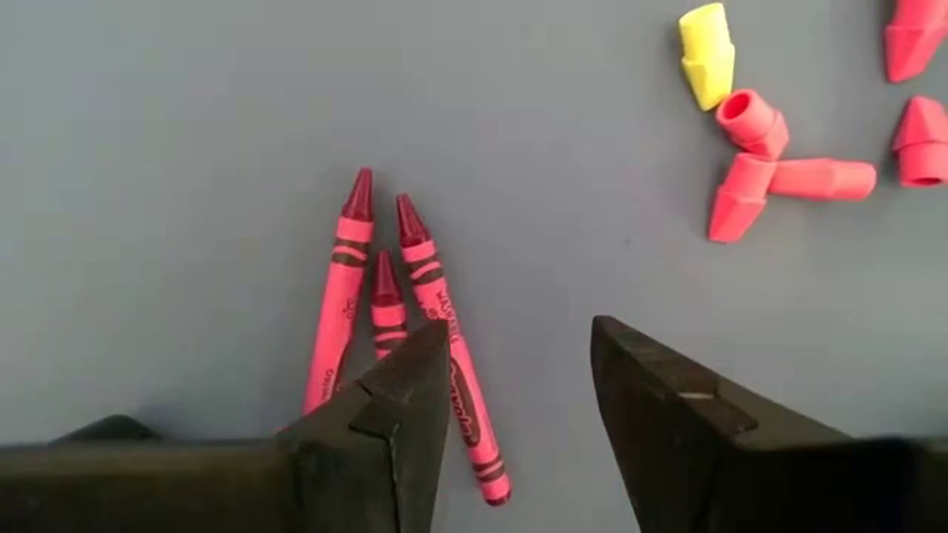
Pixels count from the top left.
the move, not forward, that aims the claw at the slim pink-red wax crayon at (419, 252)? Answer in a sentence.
You point straight at the slim pink-red wax crayon at (419, 252) after moving 2.4 cm to the left and 1.6 cm up.
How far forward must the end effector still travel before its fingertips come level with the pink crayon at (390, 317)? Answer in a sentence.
Depth-wise, along the approach, the pink crayon at (390, 317) lies in front of the fingers by 1.5 cm.
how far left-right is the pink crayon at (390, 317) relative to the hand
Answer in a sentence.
The lateral shift required before the jaws line up with the pink crayon at (390, 317) is 3.2 cm to the left.
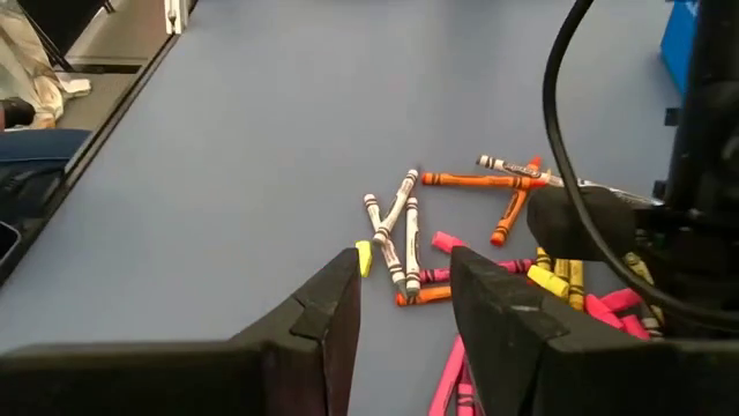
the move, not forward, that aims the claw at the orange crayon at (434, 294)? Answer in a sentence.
You point straight at the orange crayon at (434, 294) after moving 3.3 cm to the right and 8.4 cm down.
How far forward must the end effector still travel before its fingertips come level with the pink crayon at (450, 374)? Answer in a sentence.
Depth-wise, along the approach, the pink crayon at (450, 374) lies in front of the fingers by 7.4 cm.
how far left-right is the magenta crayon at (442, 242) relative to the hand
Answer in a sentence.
The lateral shift required before the jaws line up with the magenta crayon at (442, 242) is 4.3 cm to the right.
